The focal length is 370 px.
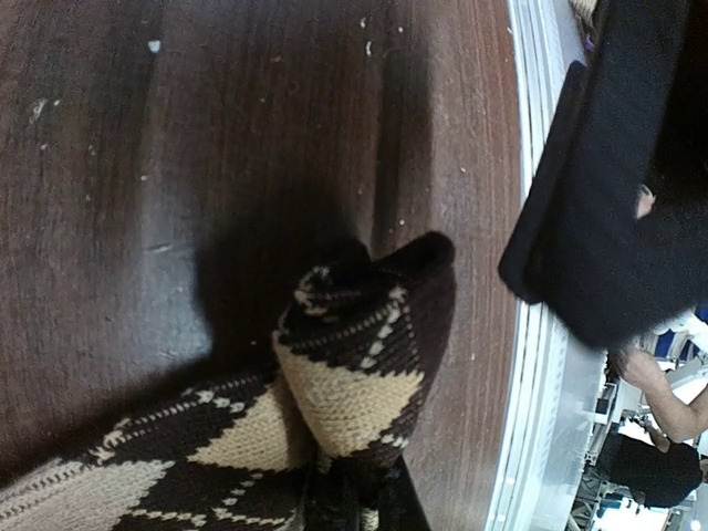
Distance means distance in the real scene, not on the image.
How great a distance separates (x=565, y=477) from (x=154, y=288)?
589 mm

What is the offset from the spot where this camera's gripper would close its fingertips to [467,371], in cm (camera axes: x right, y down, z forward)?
(4.7, -1.0, 7.0)

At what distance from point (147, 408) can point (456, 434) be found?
14.1 centimetres

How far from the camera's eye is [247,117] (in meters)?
0.078

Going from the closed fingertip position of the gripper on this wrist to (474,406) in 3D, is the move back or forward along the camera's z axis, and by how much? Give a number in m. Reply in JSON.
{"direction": "forward", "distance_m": 0.079}

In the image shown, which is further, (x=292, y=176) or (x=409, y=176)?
(x=409, y=176)

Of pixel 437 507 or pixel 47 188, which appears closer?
pixel 47 188

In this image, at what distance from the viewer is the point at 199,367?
0.074 meters

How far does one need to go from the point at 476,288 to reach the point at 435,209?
48 mm

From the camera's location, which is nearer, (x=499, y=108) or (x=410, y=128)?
(x=410, y=128)

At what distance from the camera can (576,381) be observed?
0.373 metres

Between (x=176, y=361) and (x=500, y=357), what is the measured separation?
0.169 meters

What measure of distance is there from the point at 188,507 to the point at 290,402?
3.4cm

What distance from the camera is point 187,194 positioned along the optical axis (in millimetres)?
70

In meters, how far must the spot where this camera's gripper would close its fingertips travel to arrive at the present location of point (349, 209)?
0.073

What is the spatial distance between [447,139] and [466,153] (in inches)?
0.61

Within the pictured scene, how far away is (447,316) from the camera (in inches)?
3.21

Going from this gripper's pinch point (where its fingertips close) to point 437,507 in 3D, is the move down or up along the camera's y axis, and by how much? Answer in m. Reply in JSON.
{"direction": "down", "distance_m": 0.061}

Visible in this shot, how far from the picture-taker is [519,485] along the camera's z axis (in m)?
0.255

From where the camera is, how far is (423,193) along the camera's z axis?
0.424 feet

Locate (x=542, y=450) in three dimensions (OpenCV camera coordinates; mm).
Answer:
(164, 159, 290)

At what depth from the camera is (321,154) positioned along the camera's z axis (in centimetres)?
9.5

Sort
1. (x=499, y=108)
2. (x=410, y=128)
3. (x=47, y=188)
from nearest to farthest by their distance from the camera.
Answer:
(x=47, y=188)
(x=410, y=128)
(x=499, y=108)

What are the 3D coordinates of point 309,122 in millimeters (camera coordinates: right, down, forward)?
(-14, -40, 91)

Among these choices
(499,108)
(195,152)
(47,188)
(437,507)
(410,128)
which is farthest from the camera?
(499,108)

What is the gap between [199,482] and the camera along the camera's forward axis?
66 mm

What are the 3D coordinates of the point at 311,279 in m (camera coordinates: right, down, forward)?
(-0.010, 0.000, 0.069)
